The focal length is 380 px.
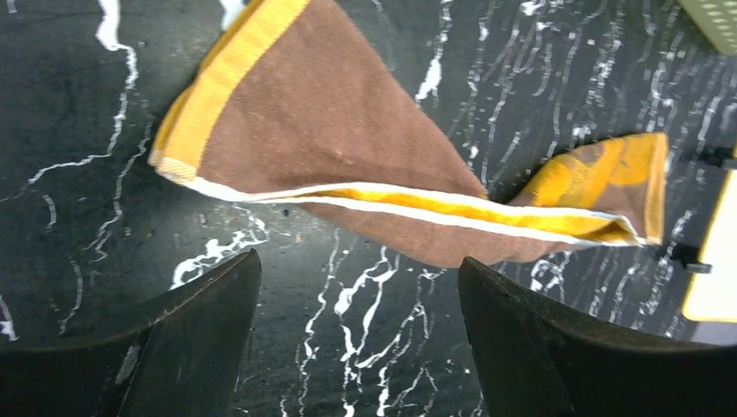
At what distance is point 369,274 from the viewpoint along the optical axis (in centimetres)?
27.1

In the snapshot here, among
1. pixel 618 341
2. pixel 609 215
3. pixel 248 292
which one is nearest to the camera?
pixel 618 341

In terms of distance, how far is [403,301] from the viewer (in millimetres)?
296

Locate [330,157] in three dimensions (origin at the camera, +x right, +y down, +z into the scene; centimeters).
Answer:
(-1.8, -3.2, 22.2)

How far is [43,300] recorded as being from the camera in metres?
0.179

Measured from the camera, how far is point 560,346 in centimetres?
6.9

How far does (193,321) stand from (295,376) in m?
0.197

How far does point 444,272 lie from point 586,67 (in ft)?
0.699

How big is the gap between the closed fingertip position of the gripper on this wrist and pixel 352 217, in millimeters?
71

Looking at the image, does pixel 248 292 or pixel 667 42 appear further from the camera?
pixel 667 42

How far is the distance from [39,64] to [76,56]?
13 millimetres

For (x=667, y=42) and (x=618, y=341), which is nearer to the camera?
(x=618, y=341)

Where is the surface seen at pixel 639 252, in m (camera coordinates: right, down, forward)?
(0.353, 0.051, 0.472)

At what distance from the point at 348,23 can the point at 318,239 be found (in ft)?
0.420

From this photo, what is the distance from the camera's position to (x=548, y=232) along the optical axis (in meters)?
0.300

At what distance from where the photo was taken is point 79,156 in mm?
169

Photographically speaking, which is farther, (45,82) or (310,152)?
(310,152)

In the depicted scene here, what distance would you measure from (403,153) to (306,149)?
64 millimetres

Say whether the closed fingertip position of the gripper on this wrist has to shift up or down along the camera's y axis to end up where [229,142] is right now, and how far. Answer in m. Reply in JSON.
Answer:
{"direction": "up", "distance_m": 0.051}

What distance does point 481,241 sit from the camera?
0.273 metres

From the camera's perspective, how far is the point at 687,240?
0.532 metres

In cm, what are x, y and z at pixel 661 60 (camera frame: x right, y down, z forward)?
(29.8, -15.1, 36.9)

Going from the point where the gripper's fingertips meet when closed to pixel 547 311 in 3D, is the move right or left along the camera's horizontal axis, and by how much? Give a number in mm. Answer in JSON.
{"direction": "right", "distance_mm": 45}

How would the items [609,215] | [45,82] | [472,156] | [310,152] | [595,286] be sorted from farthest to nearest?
1. [595,286]
2. [609,215]
3. [472,156]
4. [310,152]
5. [45,82]

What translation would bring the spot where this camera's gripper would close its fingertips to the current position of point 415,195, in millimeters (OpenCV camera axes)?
(34, -29, 77)

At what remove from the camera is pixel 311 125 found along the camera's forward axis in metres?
0.211

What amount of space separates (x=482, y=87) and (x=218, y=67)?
0.605 ft
